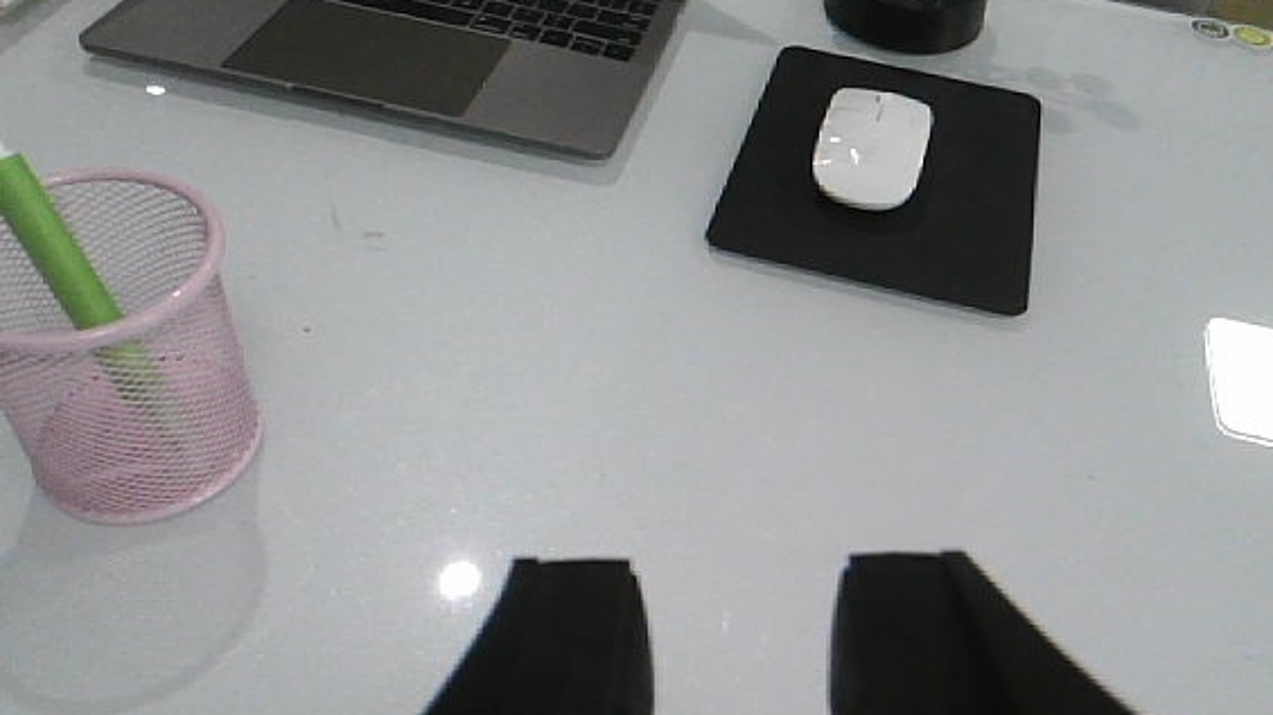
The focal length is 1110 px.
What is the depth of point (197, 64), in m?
0.611
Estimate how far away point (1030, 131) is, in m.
0.660
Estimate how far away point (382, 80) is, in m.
0.619
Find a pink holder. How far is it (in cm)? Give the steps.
Location: (132, 416)
Opposite edges: (83, 171), (150, 519)
Size in pixels = sqrt((150 - 83)**2 + (519 - 171)**2) = 354 px
Actual size ~ 12.8 cm
Depth = focal length * actual size / size in pixels = 1110 * 12.8 / 354 = 40.1 cm
